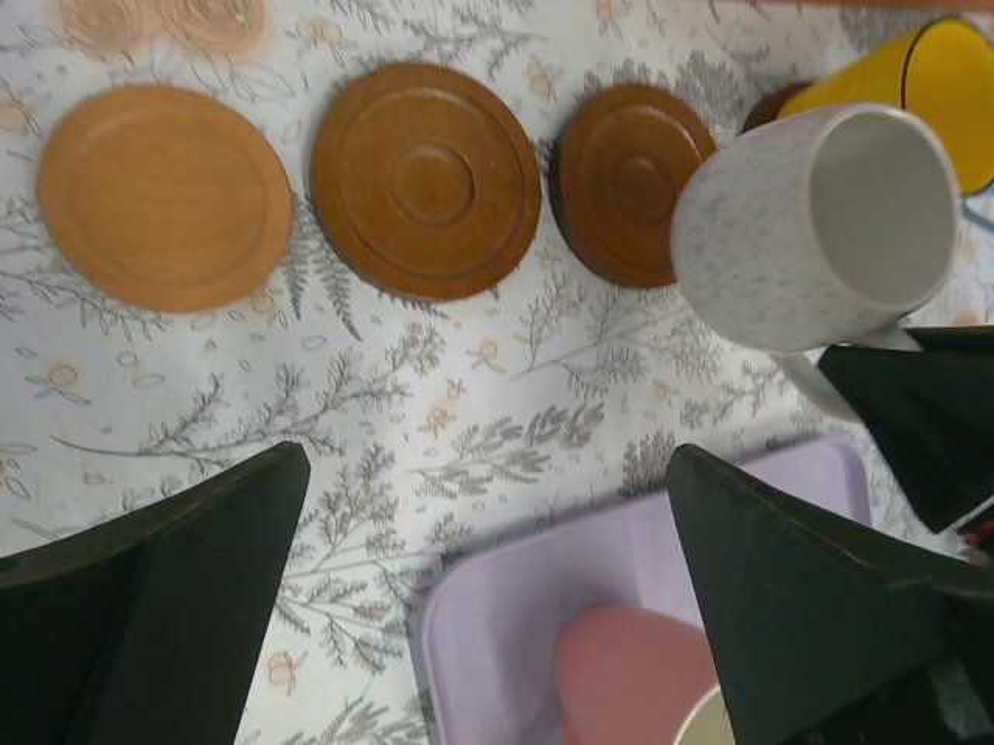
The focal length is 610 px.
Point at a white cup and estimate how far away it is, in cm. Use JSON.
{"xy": [768, 205], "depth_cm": 21.4}
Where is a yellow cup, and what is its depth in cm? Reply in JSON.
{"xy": [934, 73], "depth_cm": 32.7}
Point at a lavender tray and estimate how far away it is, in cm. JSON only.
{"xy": [499, 612], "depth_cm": 29.8}
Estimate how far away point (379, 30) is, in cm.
27.5
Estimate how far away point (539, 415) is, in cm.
31.0
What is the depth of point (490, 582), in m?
0.29
